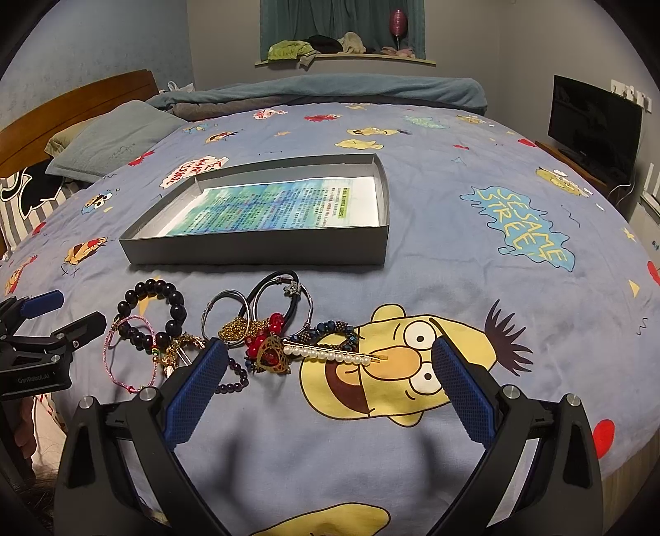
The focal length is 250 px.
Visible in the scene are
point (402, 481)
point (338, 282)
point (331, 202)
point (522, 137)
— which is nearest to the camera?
point (402, 481)

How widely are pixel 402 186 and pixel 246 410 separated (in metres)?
0.304

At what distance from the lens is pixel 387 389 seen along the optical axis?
0.142 m

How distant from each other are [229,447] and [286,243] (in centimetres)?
15.3

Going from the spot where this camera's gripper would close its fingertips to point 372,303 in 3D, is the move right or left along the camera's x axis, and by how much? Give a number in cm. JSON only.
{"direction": "right", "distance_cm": 3.2}

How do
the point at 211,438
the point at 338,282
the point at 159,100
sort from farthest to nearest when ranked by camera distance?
the point at 159,100 > the point at 338,282 > the point at 211,438

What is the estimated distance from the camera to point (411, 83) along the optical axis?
36.11 inches

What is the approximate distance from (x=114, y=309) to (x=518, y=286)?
397 mm

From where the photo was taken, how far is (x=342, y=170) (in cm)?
33.3

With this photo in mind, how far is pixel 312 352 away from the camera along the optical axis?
15.7 centimetres

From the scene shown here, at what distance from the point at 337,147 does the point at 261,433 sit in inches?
19.03

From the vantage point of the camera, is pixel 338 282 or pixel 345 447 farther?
pixel 338 282

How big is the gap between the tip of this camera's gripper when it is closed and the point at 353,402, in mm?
49

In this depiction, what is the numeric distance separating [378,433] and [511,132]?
101.6 cm

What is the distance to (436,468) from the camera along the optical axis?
0.104m

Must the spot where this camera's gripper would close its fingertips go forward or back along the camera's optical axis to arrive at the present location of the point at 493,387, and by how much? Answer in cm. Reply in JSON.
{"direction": "back", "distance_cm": 6.3}

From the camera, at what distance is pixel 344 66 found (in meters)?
1.706

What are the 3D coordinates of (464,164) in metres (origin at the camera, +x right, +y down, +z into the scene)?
(0.243, -0.187, 0.373)

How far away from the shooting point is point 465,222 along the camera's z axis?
247 mm

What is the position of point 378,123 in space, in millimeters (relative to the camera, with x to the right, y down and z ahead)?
(148, -426, 636)

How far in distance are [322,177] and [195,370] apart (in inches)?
12.35

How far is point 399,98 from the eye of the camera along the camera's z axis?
95.3cm

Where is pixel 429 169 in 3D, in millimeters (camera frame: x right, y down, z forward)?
(162, -160, 355)

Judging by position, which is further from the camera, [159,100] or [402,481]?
[159,100]

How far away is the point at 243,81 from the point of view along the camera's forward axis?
1800 mm

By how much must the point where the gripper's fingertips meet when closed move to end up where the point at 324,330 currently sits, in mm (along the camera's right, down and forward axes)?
(-2, 5, 44)

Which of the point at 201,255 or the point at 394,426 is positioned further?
the point at 201,255
